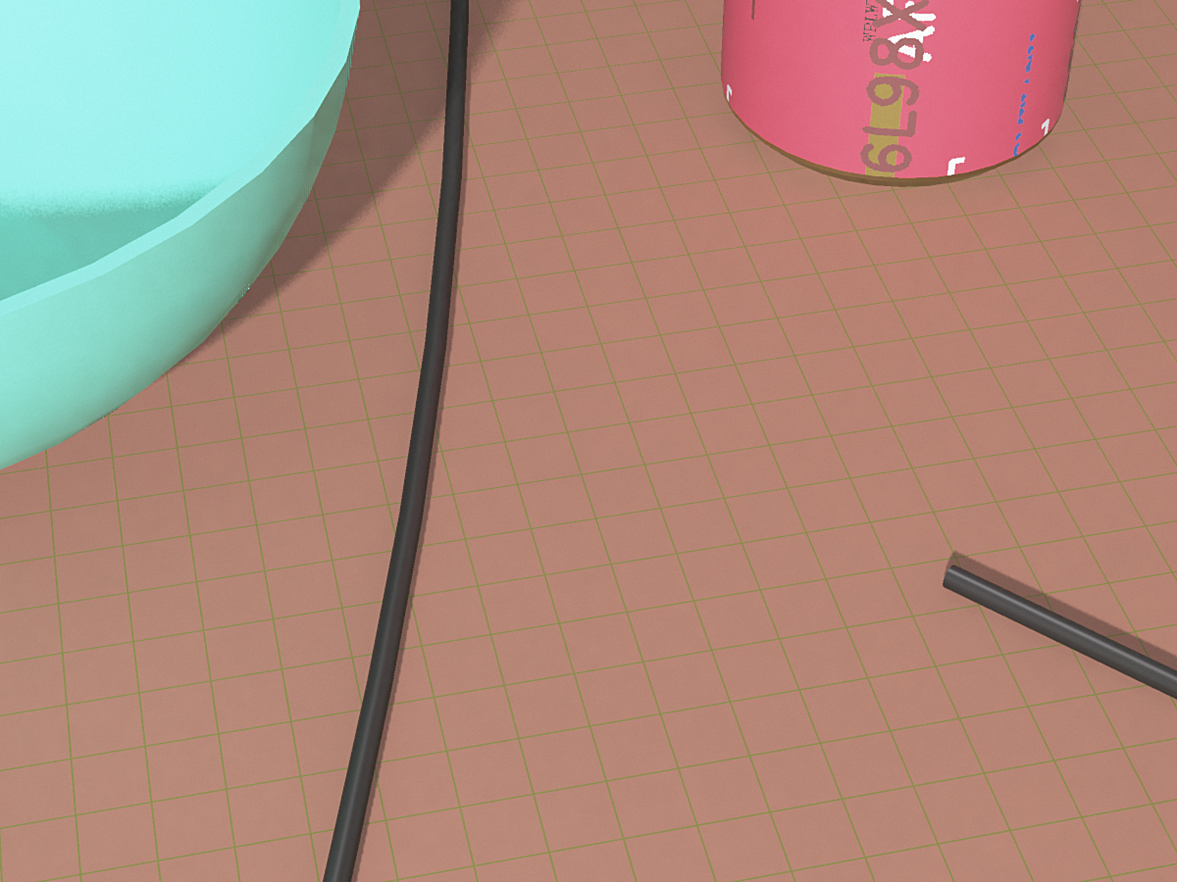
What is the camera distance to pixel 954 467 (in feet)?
1.240

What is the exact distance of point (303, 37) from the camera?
1.290ft

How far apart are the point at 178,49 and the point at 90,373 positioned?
0.112 meters

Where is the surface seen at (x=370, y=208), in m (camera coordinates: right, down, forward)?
(-0.040, -0.043, 0.431)

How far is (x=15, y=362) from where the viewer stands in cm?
31.6

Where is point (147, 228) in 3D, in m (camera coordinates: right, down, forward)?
(-0.078, -0.037, 0.414)

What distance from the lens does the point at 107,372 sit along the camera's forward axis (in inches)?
13.11

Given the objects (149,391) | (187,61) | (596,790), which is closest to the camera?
(596,790)

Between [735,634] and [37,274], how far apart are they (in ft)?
0.471

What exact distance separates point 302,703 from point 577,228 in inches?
4.75

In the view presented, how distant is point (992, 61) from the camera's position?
41.5cm

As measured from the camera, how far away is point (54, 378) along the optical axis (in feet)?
1.066

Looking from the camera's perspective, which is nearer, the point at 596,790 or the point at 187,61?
the point at 596,790

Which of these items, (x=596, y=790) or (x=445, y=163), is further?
(x=445, y=163)

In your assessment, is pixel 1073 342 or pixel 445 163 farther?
pixel 445 163

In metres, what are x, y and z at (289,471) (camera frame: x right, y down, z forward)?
(-0.048, 0.005, 0.378)

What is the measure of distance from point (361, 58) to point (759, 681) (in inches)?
7.12

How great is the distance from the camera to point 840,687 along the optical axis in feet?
1.125

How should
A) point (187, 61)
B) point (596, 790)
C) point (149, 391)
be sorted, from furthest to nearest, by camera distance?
1. point (187, 61)
2. point (149, 391)
3. point (596, 790)

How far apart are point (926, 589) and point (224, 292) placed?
0.376 ft

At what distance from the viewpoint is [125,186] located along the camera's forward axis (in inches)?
16.60

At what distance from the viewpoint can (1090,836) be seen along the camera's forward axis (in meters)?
0.323

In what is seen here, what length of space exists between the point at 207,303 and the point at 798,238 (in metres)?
0.125
